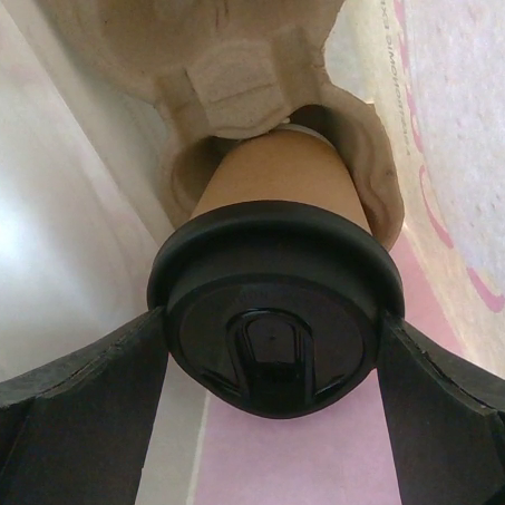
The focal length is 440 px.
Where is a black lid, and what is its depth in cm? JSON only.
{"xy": [273, 289], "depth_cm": 12.6}
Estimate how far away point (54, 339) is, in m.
0.206
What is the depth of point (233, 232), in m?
0.130
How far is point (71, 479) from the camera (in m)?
0.083
